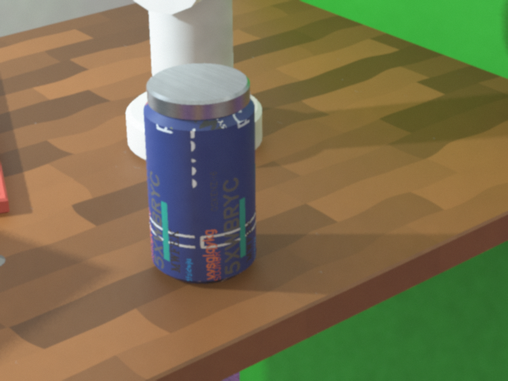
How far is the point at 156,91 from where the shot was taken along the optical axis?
803mm

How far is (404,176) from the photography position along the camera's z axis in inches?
39.66

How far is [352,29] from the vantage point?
133.4 cm

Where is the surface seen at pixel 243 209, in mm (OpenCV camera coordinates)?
(-8, 14, 838)

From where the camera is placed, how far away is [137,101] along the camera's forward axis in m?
1.068

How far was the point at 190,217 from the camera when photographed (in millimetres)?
825

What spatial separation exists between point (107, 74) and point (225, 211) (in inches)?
17.25

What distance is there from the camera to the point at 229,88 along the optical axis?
0.807 meters

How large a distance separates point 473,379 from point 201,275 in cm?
63.9

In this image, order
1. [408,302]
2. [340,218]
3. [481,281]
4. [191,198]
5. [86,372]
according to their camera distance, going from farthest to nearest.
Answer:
[408,302], [481,281], [340,218], [191,198], [86,372]

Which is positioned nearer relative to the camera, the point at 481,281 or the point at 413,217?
the point at 413,217

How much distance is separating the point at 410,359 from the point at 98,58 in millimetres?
554

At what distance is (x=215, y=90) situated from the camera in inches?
31.63

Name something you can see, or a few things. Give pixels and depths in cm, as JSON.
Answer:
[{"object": "jar", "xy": [201, 171], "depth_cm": 80.7}]

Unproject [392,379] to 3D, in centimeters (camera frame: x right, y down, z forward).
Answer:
(18.0, 24.5, 151.2)

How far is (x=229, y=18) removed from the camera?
100.9 cm

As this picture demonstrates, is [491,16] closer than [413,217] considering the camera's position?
No

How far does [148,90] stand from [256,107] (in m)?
0.257
